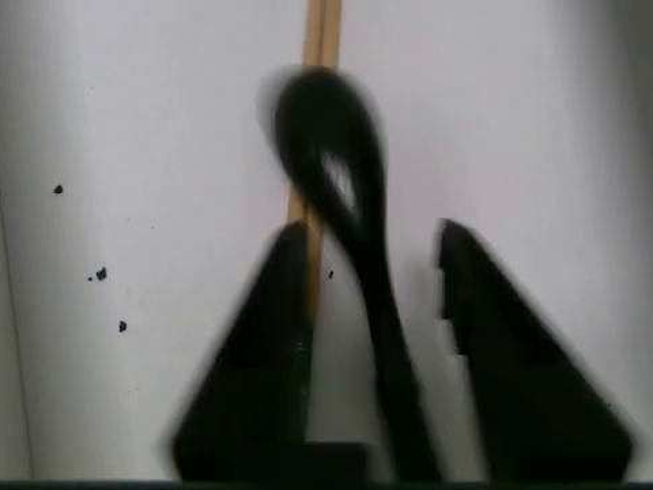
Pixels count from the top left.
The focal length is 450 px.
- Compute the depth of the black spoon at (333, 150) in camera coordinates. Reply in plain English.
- In camera coordinates, the black spoon at (333, 150) has a depth of 14 centimeters.
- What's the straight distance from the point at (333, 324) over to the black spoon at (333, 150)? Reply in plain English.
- The straight-line distance between the point at (333, 324) and the black spoon at (333, 150) is 6 centimeters.
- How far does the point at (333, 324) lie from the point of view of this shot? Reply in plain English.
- Seen from the camera, the point at (333, 324) lies at a depth of 16 centimeters.
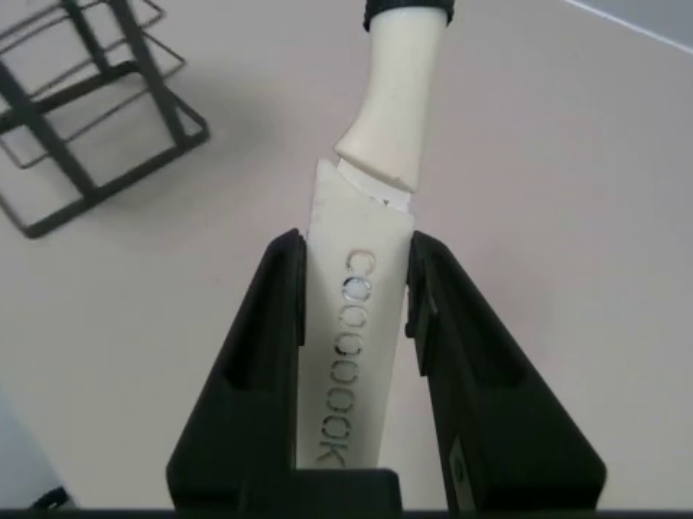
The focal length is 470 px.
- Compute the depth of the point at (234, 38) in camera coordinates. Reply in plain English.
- In camera coordinates, the point at (234, 38) has a depth of 40 centimeters.
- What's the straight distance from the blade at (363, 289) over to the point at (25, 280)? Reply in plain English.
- The straight-line distance between the blade at (363, 289) and the point at (25, 280) is 26 centimeters.
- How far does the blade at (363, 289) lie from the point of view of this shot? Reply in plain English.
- Seen from the camera, the blade at (363, 289) lies at a depth of 12 centimeters.
